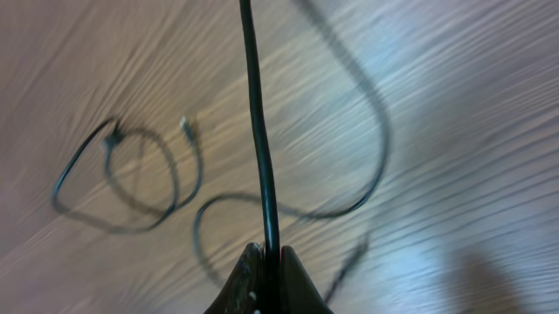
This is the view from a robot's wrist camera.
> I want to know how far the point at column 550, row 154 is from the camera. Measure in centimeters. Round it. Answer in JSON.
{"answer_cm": 22}
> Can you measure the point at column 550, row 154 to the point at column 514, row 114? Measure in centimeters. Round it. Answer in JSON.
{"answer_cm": 4}
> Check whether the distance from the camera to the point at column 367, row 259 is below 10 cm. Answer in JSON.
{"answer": false}
